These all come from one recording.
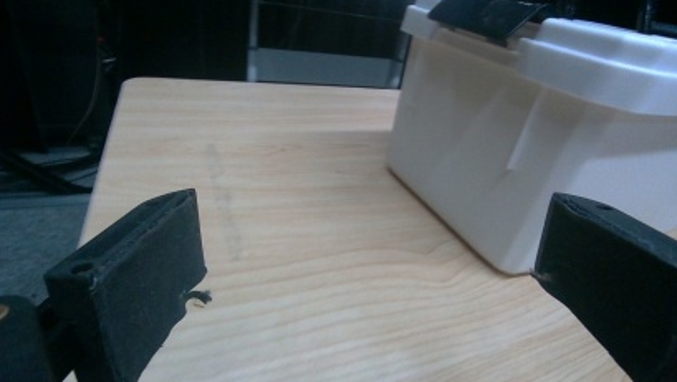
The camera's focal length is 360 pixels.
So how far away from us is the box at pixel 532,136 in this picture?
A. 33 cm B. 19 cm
B. 19 cm
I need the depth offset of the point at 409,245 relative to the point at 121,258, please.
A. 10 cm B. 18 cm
B. 18 cm
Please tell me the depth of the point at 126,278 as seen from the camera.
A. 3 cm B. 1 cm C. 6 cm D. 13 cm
C. 6 cm
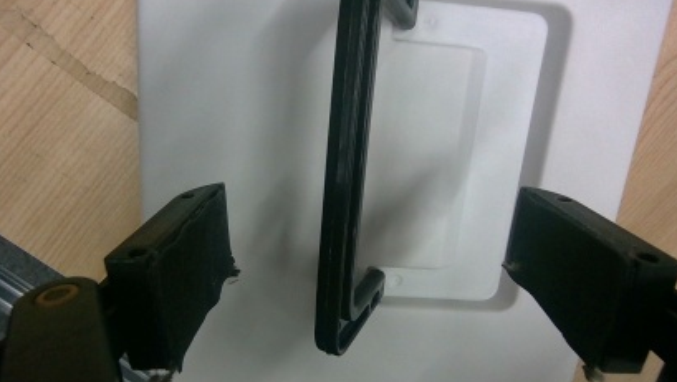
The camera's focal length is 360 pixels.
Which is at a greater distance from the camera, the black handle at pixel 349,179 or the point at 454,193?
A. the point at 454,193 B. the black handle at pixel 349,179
A. the point at 454,193
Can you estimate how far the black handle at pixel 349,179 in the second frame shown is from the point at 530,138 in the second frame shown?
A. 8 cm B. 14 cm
A. 8 cm
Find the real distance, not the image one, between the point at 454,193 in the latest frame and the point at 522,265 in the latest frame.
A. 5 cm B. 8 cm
A. 5 cm
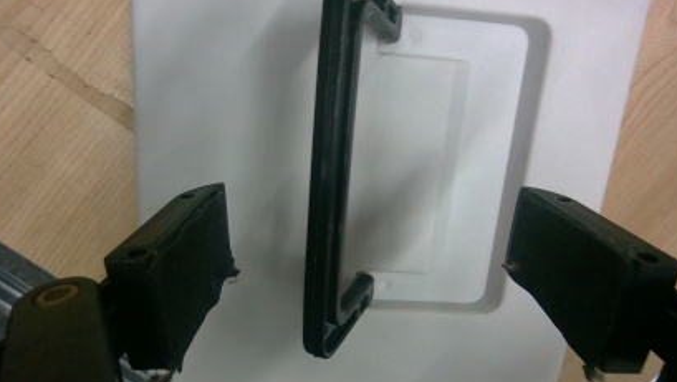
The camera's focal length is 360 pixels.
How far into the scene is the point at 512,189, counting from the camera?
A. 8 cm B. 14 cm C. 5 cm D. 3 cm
B. 14 cm
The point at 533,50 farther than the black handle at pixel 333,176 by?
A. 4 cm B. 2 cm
A. 4 cm
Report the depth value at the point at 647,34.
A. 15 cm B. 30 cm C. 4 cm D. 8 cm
A. 15 cm
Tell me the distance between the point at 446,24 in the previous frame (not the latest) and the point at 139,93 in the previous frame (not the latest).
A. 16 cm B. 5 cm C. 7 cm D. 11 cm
D. 11 cm
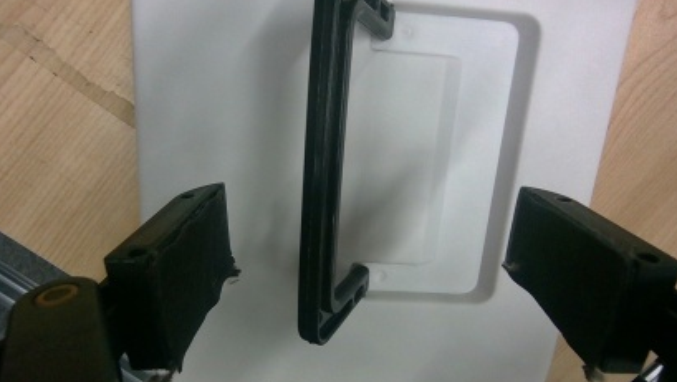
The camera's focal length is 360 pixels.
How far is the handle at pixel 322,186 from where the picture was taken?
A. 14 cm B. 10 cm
B. 10 cm
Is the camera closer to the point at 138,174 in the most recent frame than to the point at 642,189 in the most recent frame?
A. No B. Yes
B. Yes
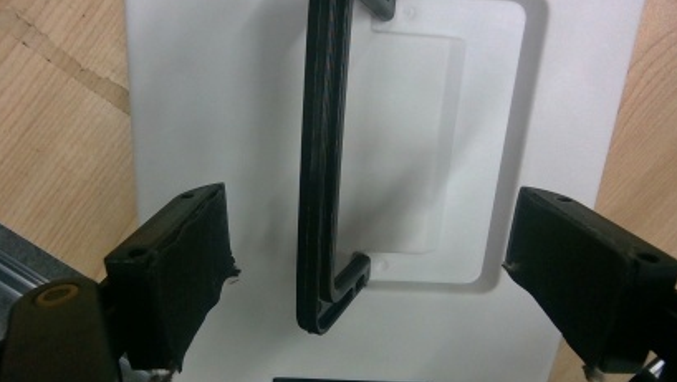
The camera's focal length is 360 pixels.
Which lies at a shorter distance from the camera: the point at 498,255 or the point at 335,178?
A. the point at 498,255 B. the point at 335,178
B. the point at 335,178
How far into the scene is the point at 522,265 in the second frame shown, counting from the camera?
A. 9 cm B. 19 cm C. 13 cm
A. 9 cm
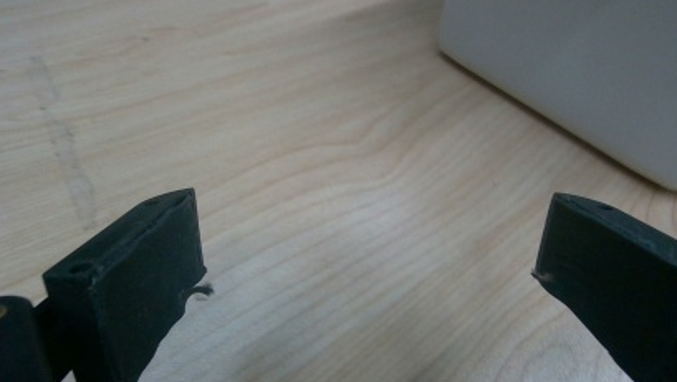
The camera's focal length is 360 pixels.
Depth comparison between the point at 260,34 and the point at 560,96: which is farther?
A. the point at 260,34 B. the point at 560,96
A. the point at 260,34
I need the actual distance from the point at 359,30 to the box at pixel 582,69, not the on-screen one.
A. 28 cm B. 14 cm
B. 14 cm
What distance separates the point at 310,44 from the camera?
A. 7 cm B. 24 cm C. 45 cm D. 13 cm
B. 24 cm
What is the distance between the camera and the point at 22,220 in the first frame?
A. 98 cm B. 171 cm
A. 98 cm
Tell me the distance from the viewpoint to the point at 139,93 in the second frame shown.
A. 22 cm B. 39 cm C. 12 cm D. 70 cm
C. 12 cm
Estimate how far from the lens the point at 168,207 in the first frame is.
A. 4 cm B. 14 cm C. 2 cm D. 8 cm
D. 8 cm
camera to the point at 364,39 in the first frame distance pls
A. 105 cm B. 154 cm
B. 154 cm
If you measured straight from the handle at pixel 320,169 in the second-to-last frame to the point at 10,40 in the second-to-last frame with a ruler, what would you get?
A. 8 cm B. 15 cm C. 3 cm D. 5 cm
B. 15 cm
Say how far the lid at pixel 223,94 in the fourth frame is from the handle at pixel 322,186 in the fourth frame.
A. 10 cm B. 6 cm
B. 6 cm
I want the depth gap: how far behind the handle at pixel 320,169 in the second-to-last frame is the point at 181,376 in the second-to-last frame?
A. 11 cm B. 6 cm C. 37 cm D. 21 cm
B. 6 cm
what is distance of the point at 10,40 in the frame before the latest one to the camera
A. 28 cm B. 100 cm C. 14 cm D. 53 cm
C. 14 cm
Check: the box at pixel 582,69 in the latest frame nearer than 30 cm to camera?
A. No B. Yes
B. Yes
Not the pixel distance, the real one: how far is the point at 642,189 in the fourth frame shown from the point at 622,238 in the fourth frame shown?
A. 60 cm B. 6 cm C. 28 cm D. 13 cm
D. 13 cm
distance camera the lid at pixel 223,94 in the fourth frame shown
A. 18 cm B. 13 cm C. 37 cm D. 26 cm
B. 13 cm
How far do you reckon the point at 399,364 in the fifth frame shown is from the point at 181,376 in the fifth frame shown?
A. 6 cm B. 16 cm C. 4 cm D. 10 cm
D. 10 cm
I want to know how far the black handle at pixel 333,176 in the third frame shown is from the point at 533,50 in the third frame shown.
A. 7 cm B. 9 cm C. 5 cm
B. 9 cm
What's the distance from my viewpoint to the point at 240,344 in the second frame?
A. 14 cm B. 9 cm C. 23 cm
A. 14 cm
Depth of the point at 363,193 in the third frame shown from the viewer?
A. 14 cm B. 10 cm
A. 14 cm
